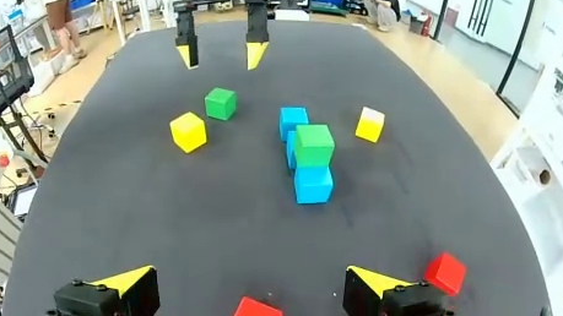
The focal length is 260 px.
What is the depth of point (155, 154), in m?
0.29
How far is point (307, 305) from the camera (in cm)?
19.2
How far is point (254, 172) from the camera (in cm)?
28.0
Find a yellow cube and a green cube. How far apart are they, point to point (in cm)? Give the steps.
Yellow cube: pixel (188, 130), depth ≈ 27.8 cm
Green cube: pixel (221, 102), depth ≈ 31.4 cm
Gap in the image plane ≈ 5.3 cm
Depth gap = 31.4 - 27.8 = 3.6 cm
Total distance = √(gap in the image plane² + depth gap²) = √(5.3² + 3.6²) = 6.4 cm
